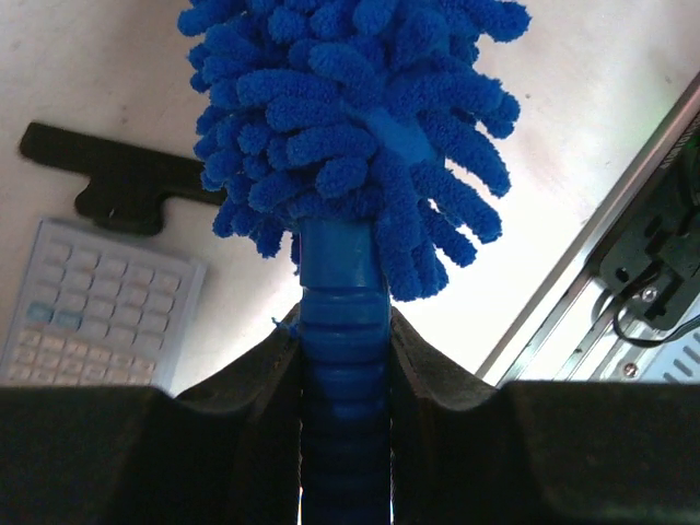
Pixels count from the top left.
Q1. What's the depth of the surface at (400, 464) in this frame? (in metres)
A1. 0.092

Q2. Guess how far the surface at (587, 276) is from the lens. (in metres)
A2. 0.265

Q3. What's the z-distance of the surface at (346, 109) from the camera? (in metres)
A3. 0.102

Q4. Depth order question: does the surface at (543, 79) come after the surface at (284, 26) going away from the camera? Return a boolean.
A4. True

